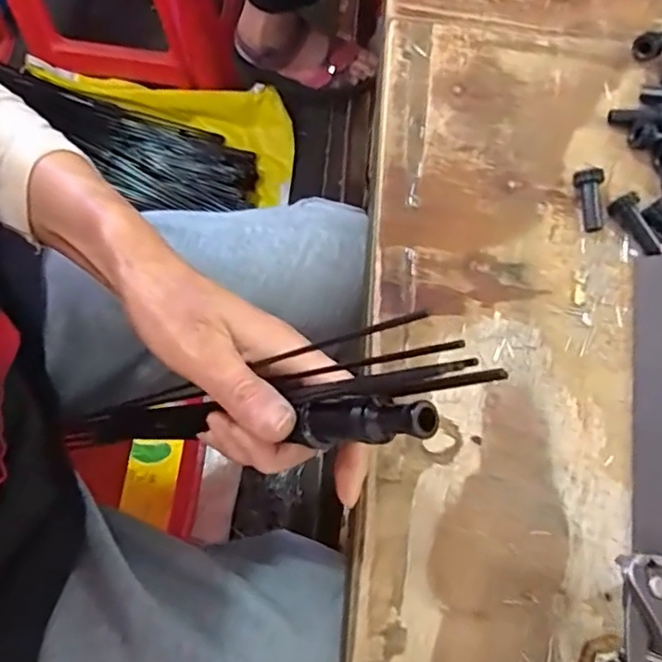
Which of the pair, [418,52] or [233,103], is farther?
[233,103]

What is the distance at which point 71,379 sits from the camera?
453 mm

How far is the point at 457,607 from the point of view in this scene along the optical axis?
333 millimetres

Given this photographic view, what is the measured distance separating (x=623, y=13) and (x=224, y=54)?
2.545 ft

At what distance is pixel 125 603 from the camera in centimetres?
40.1

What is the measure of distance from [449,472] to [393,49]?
0.901 feet

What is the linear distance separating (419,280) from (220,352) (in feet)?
0.500

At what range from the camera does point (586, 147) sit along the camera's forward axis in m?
0.393

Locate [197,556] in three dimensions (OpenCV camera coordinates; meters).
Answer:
(-0.094, 0.158, 0.430)

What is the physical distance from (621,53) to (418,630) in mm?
389

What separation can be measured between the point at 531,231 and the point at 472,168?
2.17 inches

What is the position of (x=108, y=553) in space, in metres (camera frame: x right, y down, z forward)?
(-0.155, 0.154, 0.426)

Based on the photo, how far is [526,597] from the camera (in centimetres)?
33.7

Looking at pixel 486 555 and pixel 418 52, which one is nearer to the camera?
pixel 486 555

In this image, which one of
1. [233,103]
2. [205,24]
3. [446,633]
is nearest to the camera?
[446,633]

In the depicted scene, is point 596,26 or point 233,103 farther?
point 233,103

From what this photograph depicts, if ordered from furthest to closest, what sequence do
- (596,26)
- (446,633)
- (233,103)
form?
(233,103)
(596,26)
(446,633)

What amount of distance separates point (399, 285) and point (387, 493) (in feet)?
0.403

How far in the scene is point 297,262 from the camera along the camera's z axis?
0.415m

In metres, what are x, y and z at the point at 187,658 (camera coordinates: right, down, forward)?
(-0.087, 0.198, 0.375)

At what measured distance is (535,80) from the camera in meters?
0.399

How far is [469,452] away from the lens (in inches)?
13.81

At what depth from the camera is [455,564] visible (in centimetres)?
33.8
